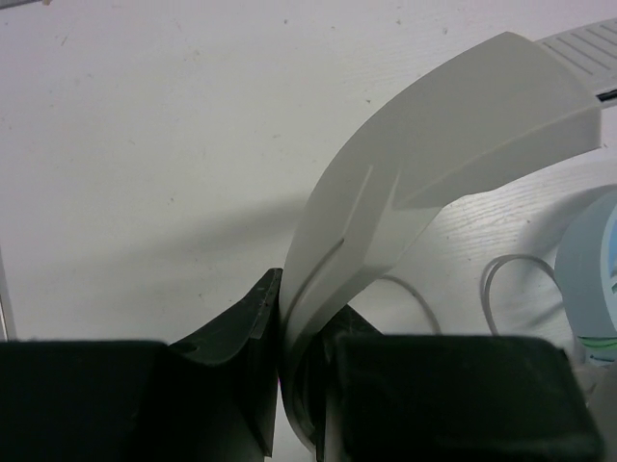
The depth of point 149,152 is 0.35 metres.
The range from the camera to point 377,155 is 0.08 metres.
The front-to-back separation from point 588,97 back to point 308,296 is 0.03 metres.
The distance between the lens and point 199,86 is 0.35 metres.
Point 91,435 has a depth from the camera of 0.03 metres.
